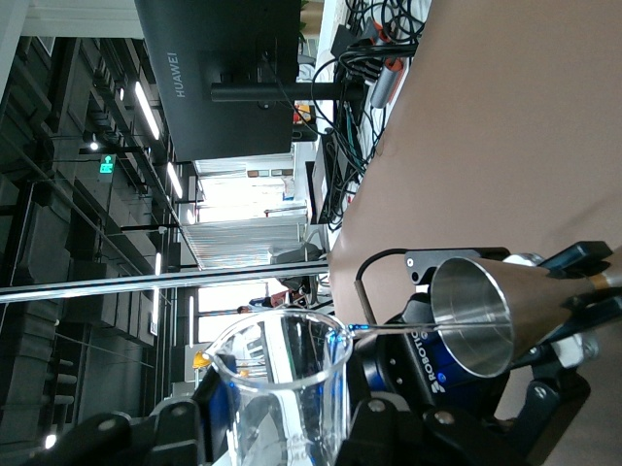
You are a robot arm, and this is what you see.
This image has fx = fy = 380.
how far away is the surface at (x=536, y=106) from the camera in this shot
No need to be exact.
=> 12 in.
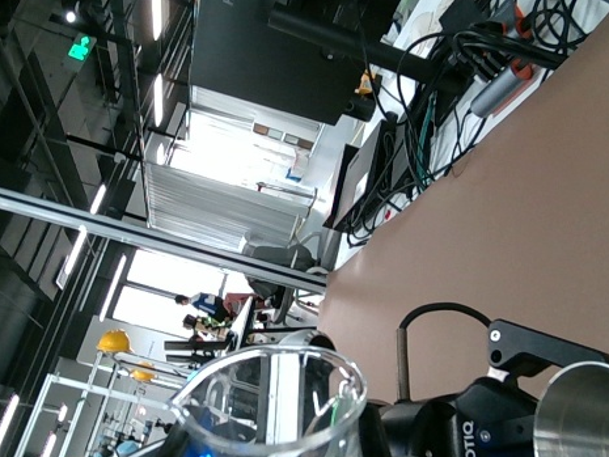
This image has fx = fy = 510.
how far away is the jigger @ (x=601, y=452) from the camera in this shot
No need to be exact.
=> 6 in.
